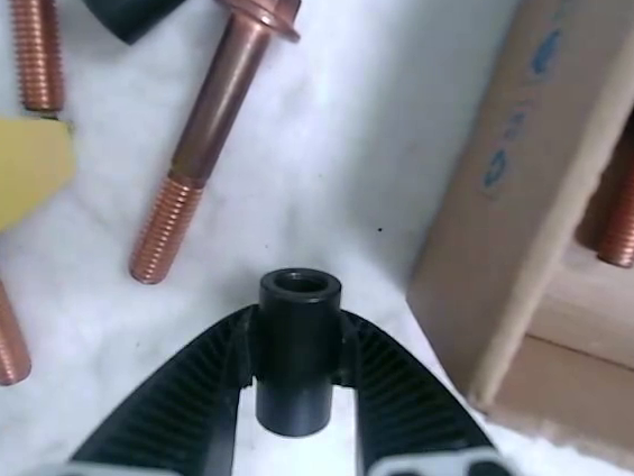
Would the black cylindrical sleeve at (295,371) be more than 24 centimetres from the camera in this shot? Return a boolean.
False
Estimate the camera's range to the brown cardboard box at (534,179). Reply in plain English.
About 9.0 centimetres from the camera.
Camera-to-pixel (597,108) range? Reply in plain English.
Somewhere near 7.9 centimetres.
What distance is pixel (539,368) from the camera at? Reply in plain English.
Its depth is about 11.5 centimetres.
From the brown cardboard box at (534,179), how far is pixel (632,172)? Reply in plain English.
Estimated: 5.0 centimetres.
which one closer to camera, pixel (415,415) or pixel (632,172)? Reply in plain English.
Looks like pixel (415,415).
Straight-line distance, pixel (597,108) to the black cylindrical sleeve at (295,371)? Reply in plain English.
It comes to 8.2 centimetres.
